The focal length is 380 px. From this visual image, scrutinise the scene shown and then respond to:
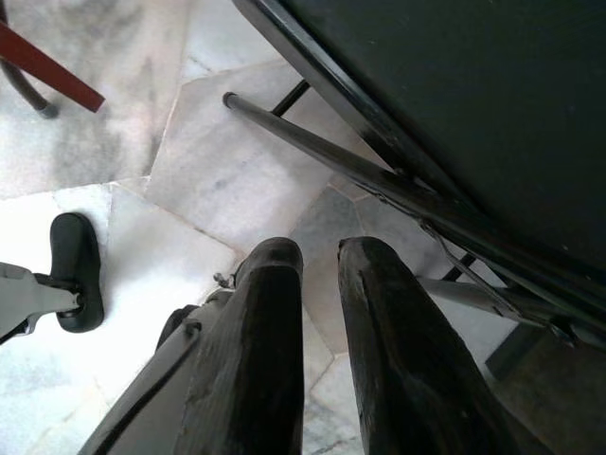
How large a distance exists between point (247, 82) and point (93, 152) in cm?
27.6

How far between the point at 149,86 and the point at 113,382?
1.633 feet

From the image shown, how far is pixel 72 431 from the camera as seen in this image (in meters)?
0.651

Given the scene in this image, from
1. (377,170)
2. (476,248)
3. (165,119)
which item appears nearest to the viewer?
(476,248)

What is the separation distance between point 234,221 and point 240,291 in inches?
22.67

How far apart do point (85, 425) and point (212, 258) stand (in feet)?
1.180

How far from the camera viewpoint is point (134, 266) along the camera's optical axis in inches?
25.19

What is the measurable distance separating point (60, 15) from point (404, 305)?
2.472ft

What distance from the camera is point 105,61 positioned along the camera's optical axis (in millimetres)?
604

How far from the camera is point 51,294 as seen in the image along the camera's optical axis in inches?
20.24

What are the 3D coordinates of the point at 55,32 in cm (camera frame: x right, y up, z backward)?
(-38.7, 29.8, -59.7)

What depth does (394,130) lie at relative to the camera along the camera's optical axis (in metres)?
0.208

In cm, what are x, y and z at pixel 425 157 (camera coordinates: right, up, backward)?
(6.8, 3.6, -20.9)

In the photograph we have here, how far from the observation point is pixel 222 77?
2.016ft

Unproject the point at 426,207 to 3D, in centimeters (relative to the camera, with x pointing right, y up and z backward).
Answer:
(7.1, 0.9, -21.8)

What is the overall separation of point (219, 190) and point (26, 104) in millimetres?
329

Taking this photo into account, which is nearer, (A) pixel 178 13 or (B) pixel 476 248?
(B) pixel 476 248

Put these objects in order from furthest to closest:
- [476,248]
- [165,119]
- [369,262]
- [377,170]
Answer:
1. [165,119]
2. [377,170]
3. [476,248]
4. [369,262]

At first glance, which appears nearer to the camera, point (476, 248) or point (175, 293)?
point (476, 248)

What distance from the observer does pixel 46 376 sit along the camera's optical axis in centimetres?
64.5

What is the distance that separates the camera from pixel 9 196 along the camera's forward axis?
623 mm

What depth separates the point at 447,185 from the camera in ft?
0.693
